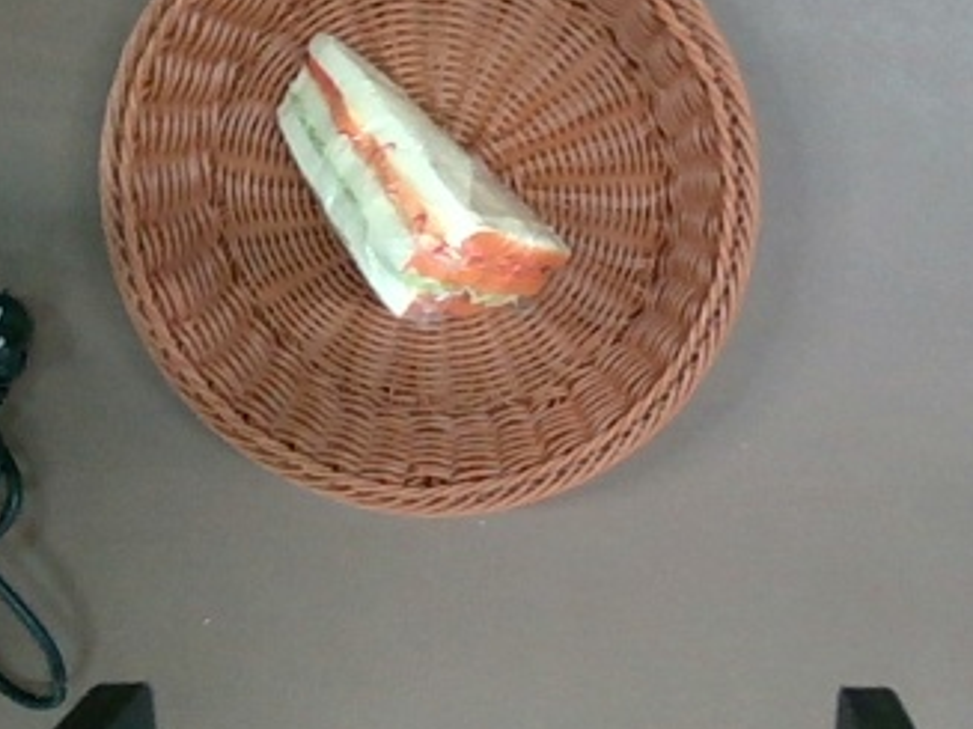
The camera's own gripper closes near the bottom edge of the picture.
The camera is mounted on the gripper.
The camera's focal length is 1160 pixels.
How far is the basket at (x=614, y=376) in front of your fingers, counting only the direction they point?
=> Roughly 38.9 cm.
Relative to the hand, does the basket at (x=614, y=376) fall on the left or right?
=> Right.
